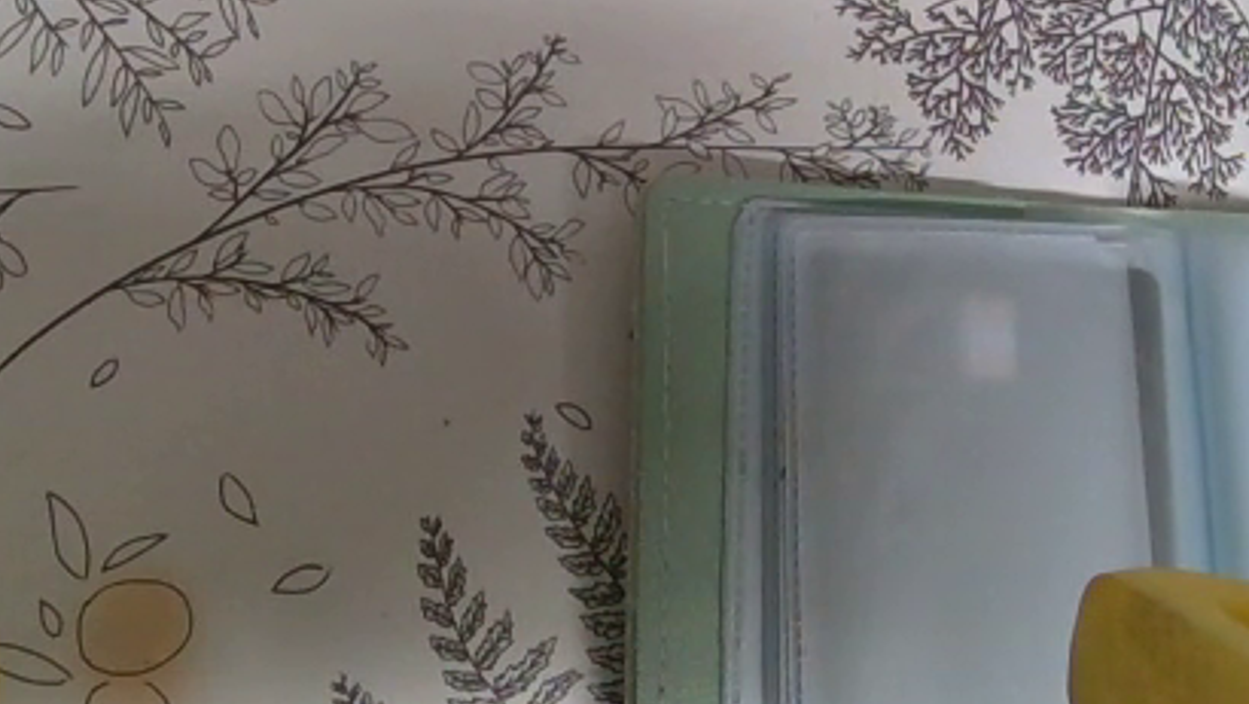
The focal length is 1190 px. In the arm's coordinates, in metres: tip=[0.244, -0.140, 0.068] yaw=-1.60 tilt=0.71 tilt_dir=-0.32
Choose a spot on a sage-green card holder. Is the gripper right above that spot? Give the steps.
Sage-green card holder: pixel (924, 412)
Going straight down, the gripper lands at: (465, 561)
Offset right in the picture ≈ 0.058 m
Offset up in the picture ≈ 0.018 m
Picture right, in the arm's axes = (cos(yaw), sin(yaw)) = (cos(-1.60), sin(-1.60)) = (-0.029, -1.000)
Picture up, in the arm's axes = (-sin(yaw), cos(yaw)) = (1.000, -0.029)
Move = offset right · picture right + offset up · picture up = 0.058 · (-0.029, -1.000) + 0.018 · (1.000, -0.029) = (0.016, -0.059) m
Goal = tip + move = (0.244, -0.140) + (0.016, -0.059) = (0.260, -0.199) m
Distance to move = √(0.016² + (-0.059)²) = 0.061 m
Lined up (within 0.02 m)? 0.061 ≥ 0.02, so no
